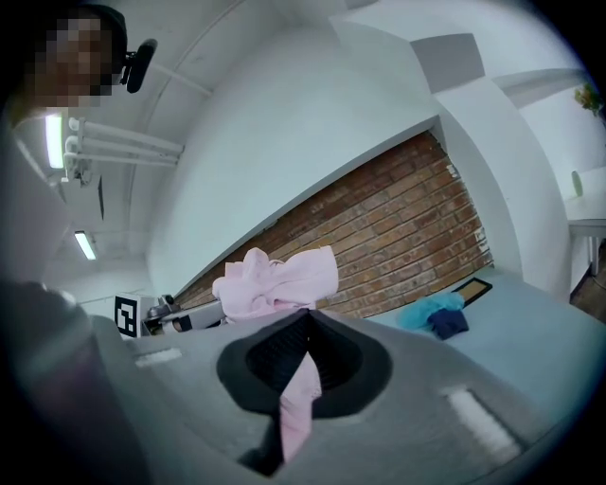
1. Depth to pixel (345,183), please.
647 millimeters
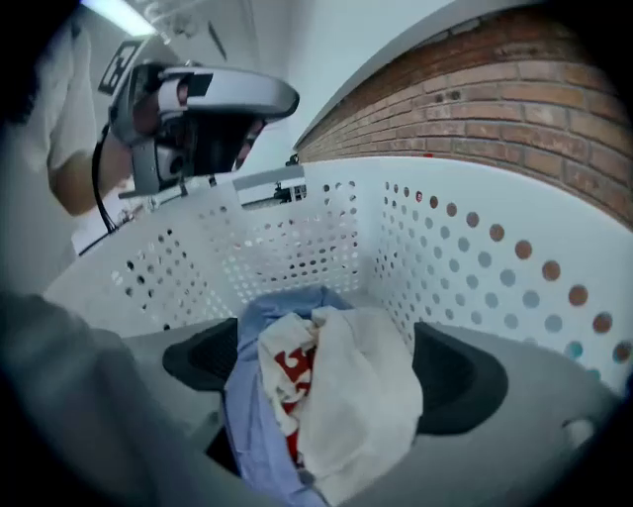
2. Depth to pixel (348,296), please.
242 millimeters
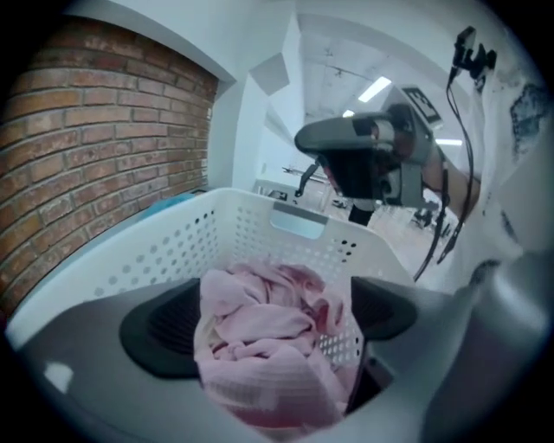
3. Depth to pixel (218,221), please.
198 millimeters
